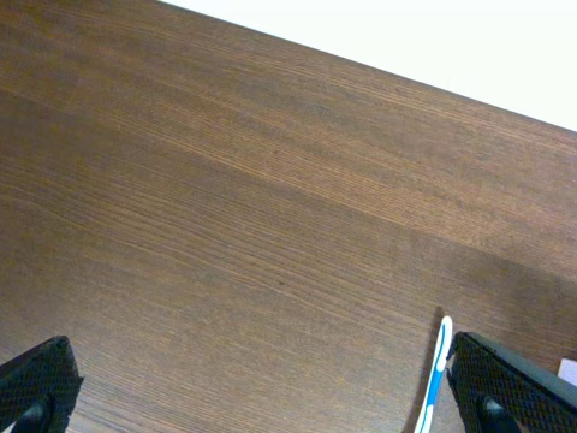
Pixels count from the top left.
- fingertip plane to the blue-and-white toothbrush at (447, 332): 21 cm
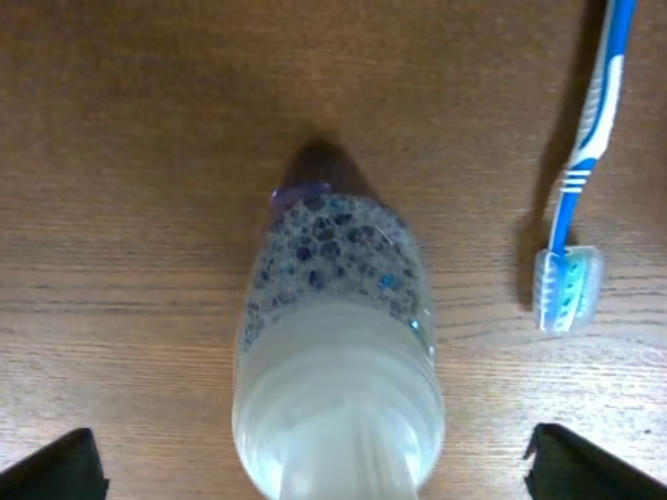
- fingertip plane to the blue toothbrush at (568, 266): 11 cm
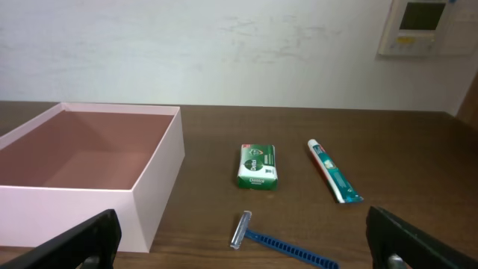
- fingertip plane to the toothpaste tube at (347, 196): 20 cm
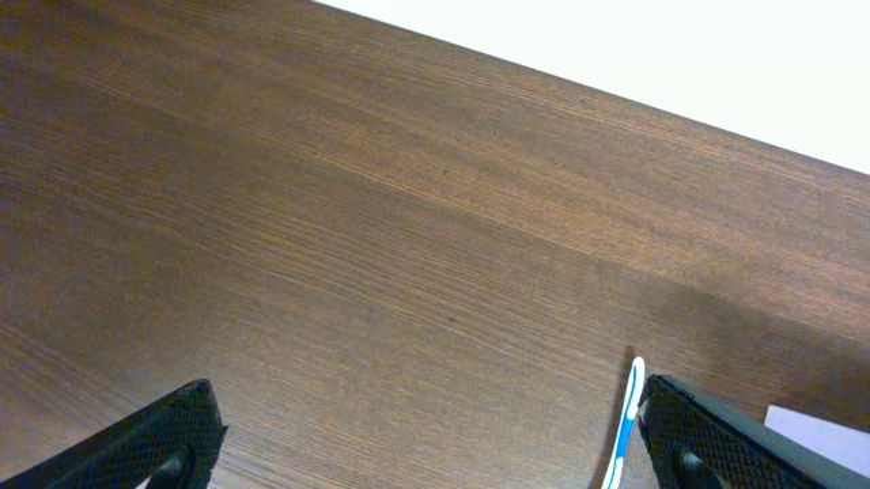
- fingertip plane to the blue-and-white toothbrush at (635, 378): 21 cm
